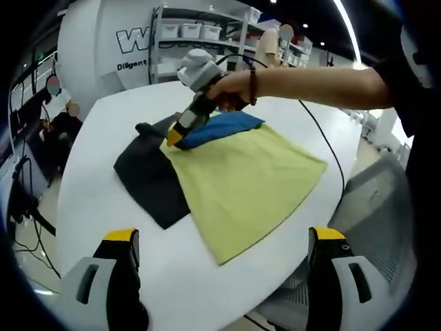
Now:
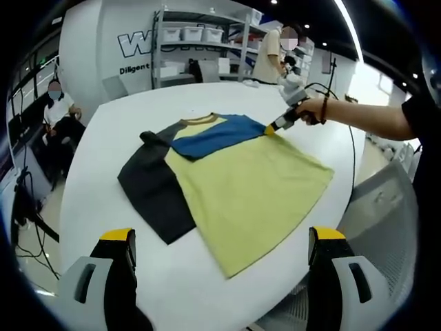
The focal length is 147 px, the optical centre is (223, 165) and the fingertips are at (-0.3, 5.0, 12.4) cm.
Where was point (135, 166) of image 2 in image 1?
[131, 155]
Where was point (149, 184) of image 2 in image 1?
[145, 172]
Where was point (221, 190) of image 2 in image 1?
[214, 178]
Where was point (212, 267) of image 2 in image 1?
[205, 254]
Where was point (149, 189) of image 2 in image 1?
[144, 177]
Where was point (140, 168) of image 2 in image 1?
[136, 157]
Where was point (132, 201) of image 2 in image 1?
[128, 188]
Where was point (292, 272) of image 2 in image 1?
[286, 260]
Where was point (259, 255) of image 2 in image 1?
[252, 241]
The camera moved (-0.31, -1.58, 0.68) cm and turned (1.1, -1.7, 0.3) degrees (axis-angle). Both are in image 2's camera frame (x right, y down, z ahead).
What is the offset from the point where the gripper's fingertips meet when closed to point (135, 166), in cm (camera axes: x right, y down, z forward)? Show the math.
In image 1: (131, 155)
Lens distortion: too large to triangulate
Depth by eye ≈ 26.1 cm
Right of the camera ≈ -18.1 cm
Down from the camera ≈ 0.2 cm
Offset = (right, down, depth) - fingertips = (-18.1, 0.2, 26.1) - (-0.3, 5.0, 12.4) = (-17.8, -4.8, 13.7) cm
Would closing now pinch that exact spot? no
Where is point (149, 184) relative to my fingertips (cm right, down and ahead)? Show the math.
In image 1: (145, 172)
Lens distortion: small
With the camera's turn undone = (145, 172) rotated by (-1.1, 1.7, -0.3) degrees = (150, 175)
Shift in y = 175 - 184 = -9 px, too small to triangulate
Depth by eye ≈ 24.1 cm
Right of the camera ≈ -13.4 cm
Down from the camera ≈ 3.4 cm
Offset = (right, down, depth) - fingertips = (-13.4, 3.4, 24.1) - (-0.3, 5.0, 12.4) = (-13.1, -1.6, 11.7) cm
Would closing now pinch that exact spot? no
